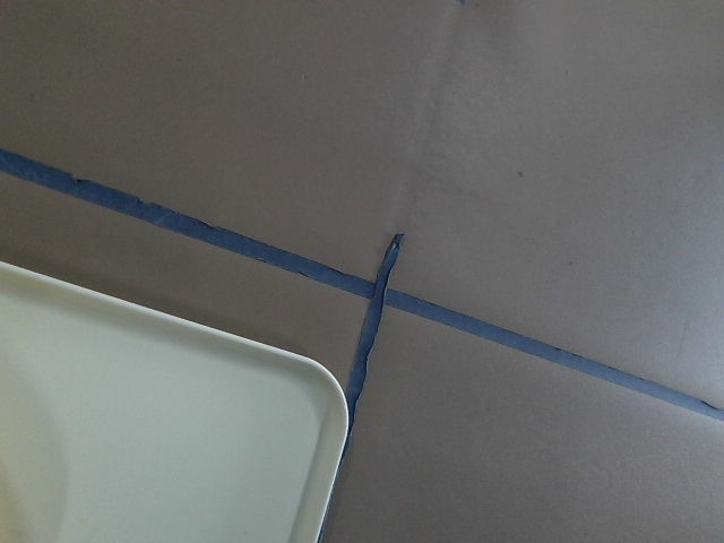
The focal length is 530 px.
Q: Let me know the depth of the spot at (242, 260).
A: 277 millimeters.
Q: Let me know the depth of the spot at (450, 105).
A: 339 millimeters.
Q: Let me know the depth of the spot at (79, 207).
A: 249 millimeters.
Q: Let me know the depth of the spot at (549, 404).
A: 347 millimeters.
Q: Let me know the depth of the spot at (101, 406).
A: 242 millimeters.
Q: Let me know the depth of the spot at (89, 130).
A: 254 millimeters.
